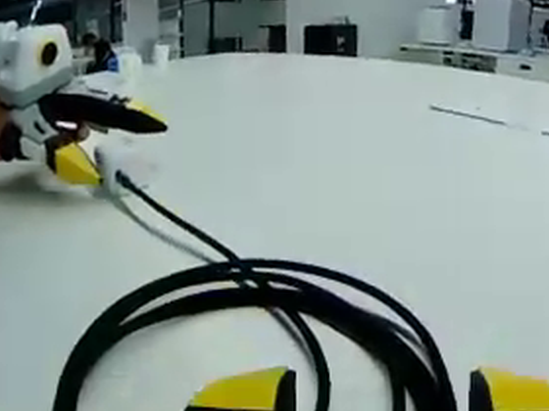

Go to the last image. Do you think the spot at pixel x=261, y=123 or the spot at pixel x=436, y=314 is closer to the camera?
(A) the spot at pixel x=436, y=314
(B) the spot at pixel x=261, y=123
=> A
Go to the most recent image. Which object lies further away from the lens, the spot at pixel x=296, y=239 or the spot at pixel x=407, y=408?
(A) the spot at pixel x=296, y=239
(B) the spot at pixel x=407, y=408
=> A
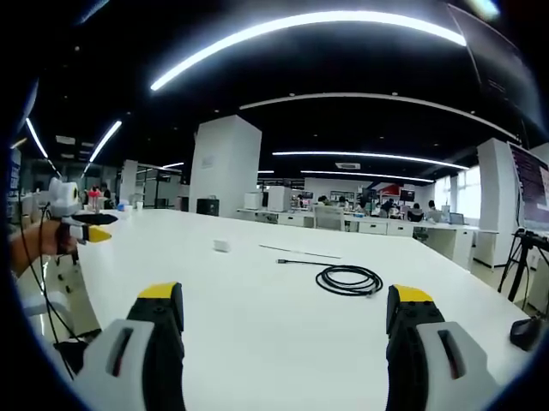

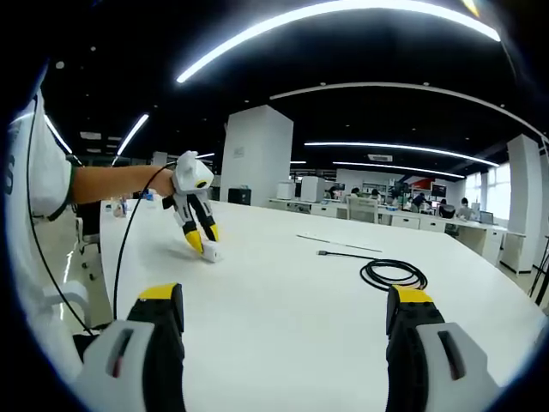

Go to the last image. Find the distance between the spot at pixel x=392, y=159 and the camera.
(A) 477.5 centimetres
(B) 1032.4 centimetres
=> A
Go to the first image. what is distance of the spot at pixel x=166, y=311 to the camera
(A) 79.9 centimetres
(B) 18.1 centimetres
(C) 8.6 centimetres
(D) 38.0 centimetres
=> B
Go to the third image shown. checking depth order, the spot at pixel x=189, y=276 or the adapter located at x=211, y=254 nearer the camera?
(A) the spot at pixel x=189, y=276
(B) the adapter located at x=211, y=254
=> A
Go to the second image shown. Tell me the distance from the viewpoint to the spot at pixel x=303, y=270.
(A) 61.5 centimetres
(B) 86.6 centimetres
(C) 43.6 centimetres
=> C
